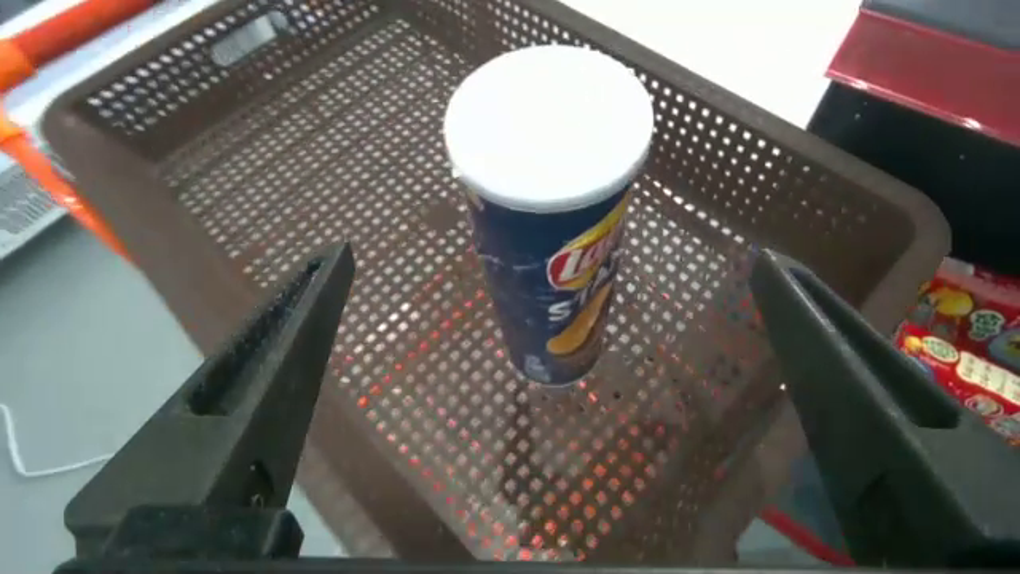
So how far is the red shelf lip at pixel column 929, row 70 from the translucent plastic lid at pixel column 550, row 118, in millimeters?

Straight line: 290 millimeters.

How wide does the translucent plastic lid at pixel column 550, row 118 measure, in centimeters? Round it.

I'd estimate 7 centimeters.

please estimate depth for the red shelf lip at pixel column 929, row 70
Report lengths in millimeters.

About 324 millimeters.

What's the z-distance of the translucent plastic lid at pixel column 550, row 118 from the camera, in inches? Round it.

I'd estimate 7 inches.

